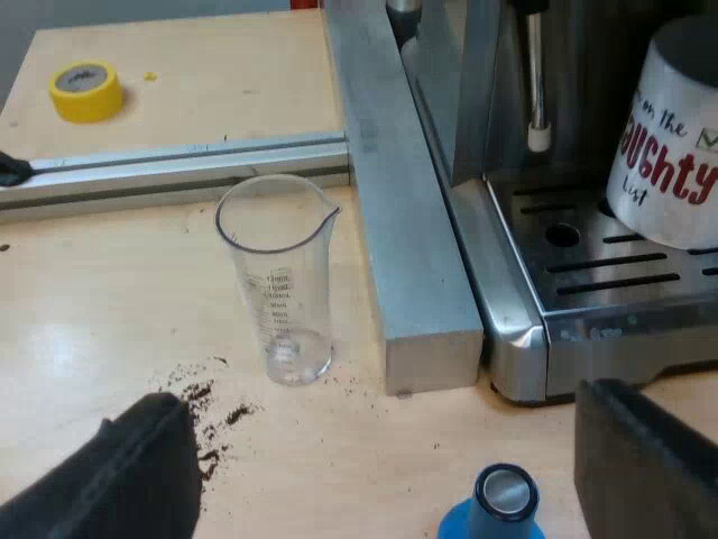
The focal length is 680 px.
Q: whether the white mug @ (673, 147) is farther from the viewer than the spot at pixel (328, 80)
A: No
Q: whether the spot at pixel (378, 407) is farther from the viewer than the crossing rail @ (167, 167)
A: No
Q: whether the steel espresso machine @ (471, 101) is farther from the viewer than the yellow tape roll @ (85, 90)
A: No
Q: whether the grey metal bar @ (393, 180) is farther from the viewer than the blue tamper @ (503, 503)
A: Yes
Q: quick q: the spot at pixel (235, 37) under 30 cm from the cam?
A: No
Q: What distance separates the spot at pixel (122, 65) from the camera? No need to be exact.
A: 0.61 m
